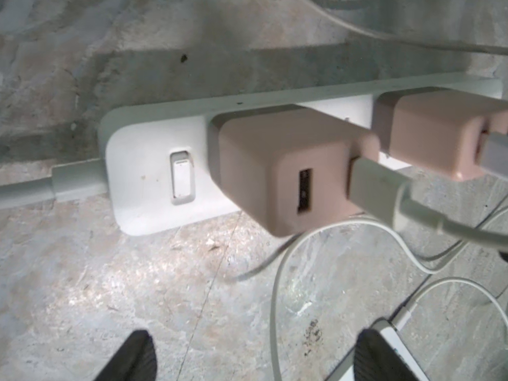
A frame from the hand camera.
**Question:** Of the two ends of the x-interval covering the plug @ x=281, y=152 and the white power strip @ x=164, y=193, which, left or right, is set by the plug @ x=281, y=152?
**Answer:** right

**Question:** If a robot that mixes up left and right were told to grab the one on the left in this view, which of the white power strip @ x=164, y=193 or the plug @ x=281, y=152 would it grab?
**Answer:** the plug

